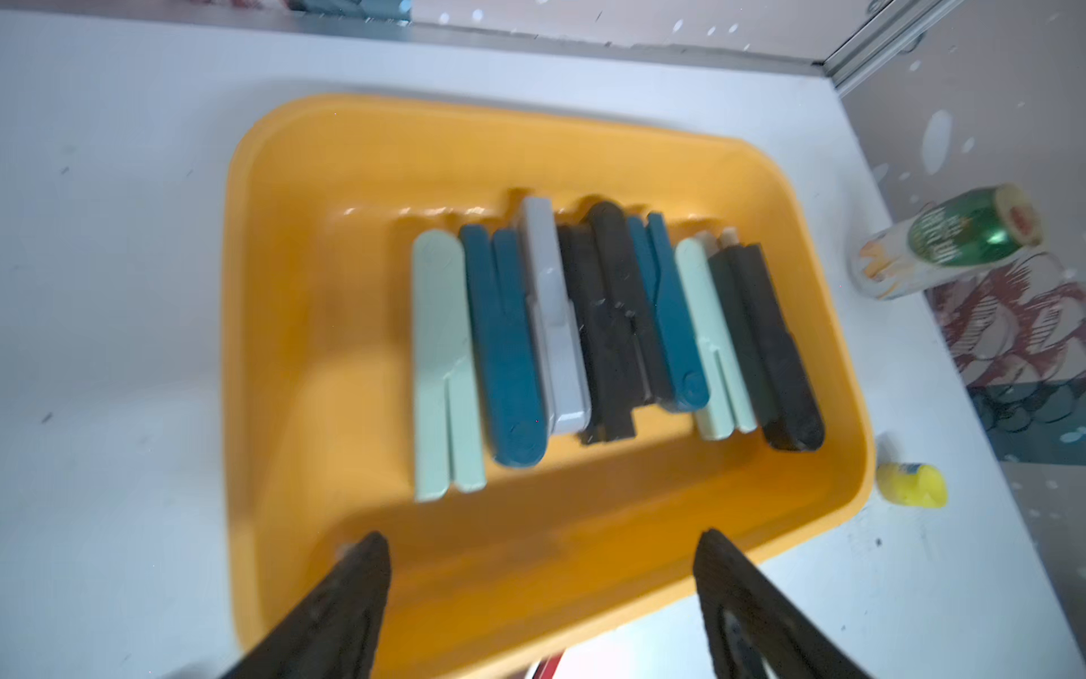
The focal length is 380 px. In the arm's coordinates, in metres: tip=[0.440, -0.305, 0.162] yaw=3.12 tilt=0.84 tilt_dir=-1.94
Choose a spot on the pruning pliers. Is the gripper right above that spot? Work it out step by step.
Pruning pliers: at (505, 347)
Where the gripper would land: (454, 499)
Offset right in the picture ≈ 0.019 m
Offset up in the picture ≈ 0.078 m
Picture right, in the arm's axes = (cos(yaw), sin(yaw)) = (cos(3.12), sin(3.12)) = (-1.000, 0.022)
Picture up, in the arm's axes = (-sin(yaw), cos(yaw)) = (-0.022, -1.000)
Move = offset right × picture right + offset up × picture up = 0.019 × (-1.000, 0.022) + 0.078 × (-0.022, -1.000) = (-0.021, -0.078) m
Target = tip + move = (0.440, -0.305) + (-0.021, -0.078) = (0.419, -0.383) m
Distance to move = √((-0.021)² + (-0.078)²) = 0.081 m
Lined up (within 0.02 m)? 0.081 ≥ 0.02, so no
